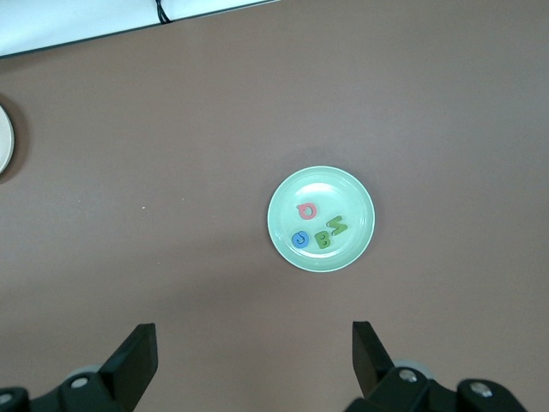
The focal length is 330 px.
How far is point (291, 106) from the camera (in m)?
0.629
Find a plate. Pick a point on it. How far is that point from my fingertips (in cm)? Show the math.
Where the fingertips would meet: pixel (254, 328), depth ≈ 16.4 cm
Plate: pixel (321, 215), depth ≈ 63.6 cm
Forward = object depth - fingertip depth = 63.6 - 16.4 = 47.2 cm
Right of the fingertips ≈ 9.6 cm
Down from the fingertips ≈ -4.5 cm
Total distance = sqrt(forward^2 + right^2 + down^2) = sqrt(47.2^2 + 9.6^2 + (-4.5)^2) = 48.4 cm
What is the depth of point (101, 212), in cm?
66.1
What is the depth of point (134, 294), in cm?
66.8
